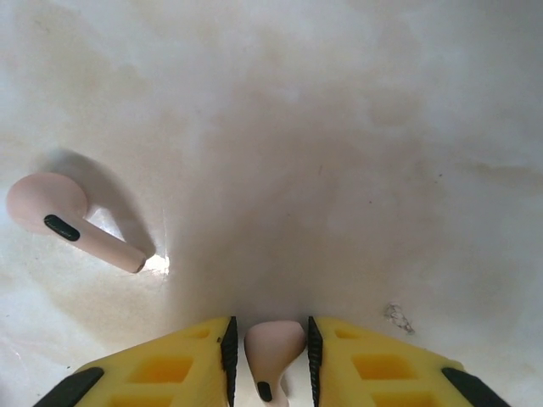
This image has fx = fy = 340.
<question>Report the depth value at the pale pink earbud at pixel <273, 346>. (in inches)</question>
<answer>3.5</answer>
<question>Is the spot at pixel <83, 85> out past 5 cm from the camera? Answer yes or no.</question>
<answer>yes</answer>
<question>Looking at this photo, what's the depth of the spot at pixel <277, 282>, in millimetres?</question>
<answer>89</answer>
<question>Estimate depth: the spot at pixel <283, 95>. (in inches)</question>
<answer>3.0</answer>
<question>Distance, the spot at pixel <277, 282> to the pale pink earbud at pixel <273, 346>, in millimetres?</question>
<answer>17</answer>
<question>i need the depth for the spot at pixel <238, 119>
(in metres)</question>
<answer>0.078</answer>
